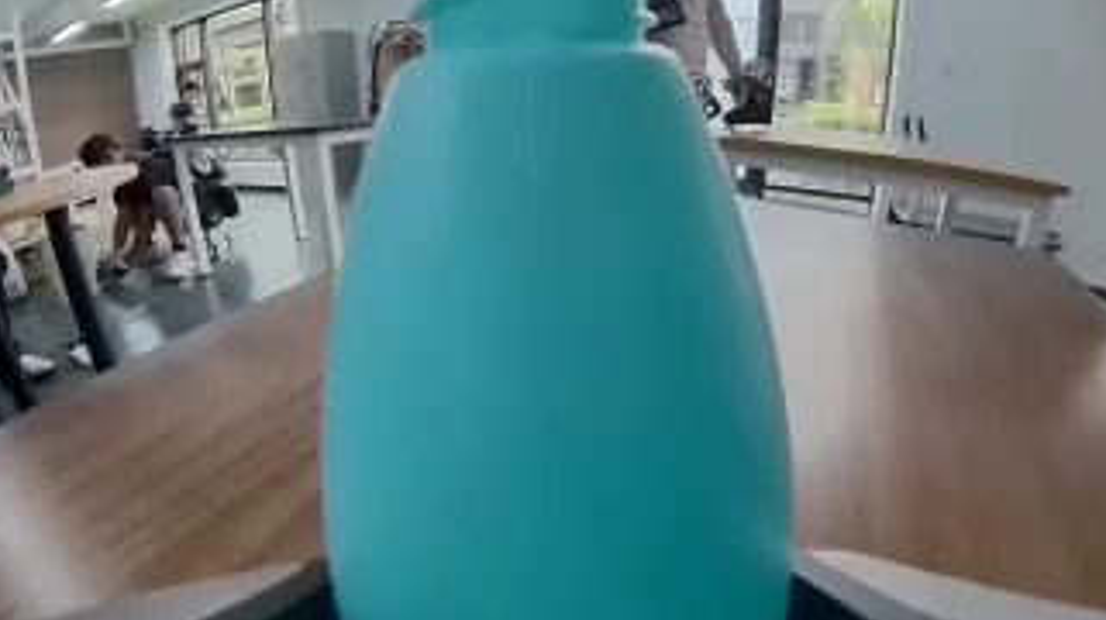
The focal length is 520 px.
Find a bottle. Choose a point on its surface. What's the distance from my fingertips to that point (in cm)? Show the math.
Where the fingertips would meet: at (599, 546), depth ~ 11.0 cm
Bottle: at (553, 418), depth ~ 7.2 cm
Forward = object depth - fingertip depth = 7.2 - 11.0 = -3.8 cm
Right of the fingertips ~ -1.0 cm
Down from the fingertips ~ -3.8 cm
Straight-line distance = sqrt(forward**2 + right**2 + down**2) = sqrt((-3.8)**2 + (-1.0)**2 + (-3.8)**2) = 5.5 cm
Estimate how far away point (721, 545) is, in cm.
7.7
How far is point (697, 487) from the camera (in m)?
0.076
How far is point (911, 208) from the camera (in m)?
3.218
